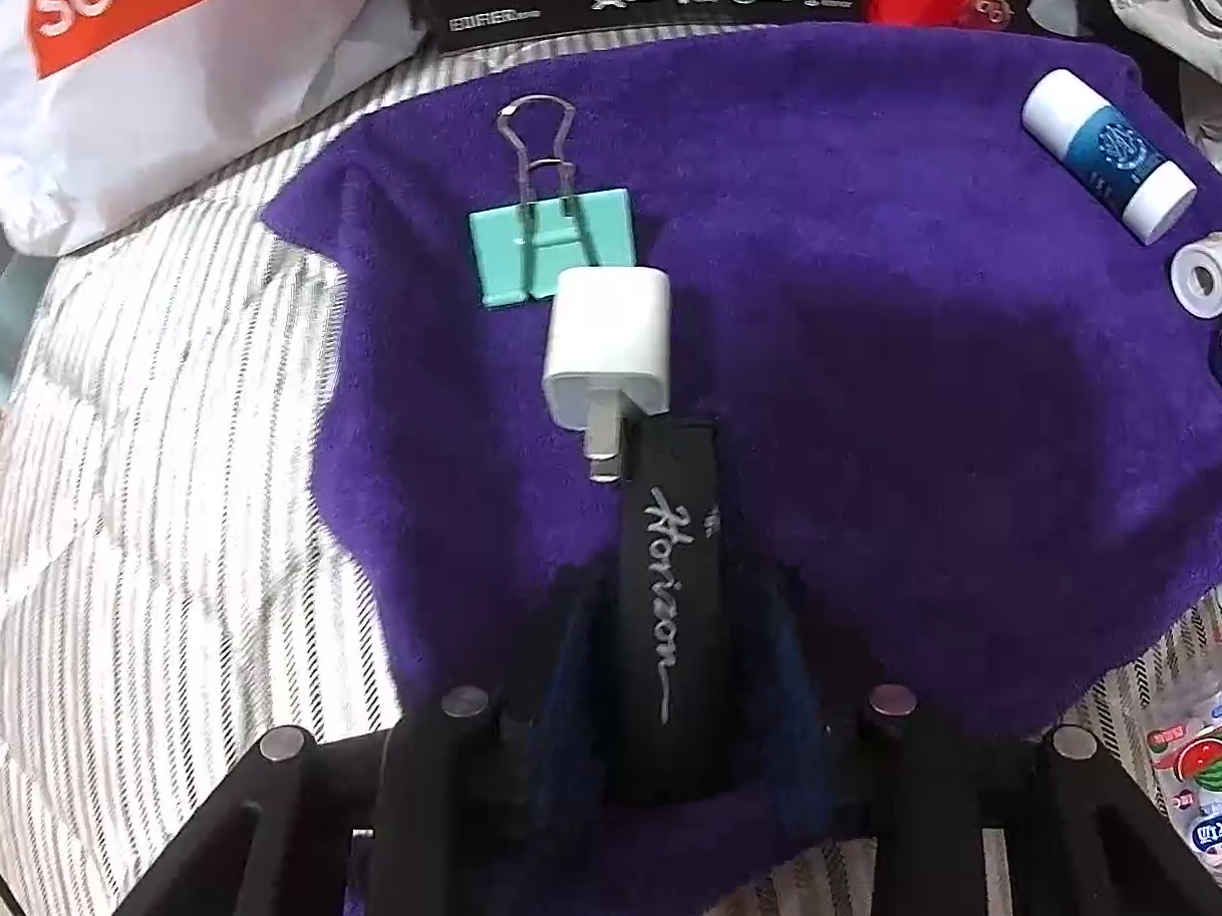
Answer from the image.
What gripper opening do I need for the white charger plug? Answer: around 26 millimetres
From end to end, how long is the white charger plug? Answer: around 48 millimetres
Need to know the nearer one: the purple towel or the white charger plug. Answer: the white charger plug
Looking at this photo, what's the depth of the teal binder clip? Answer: around 153 millimetres
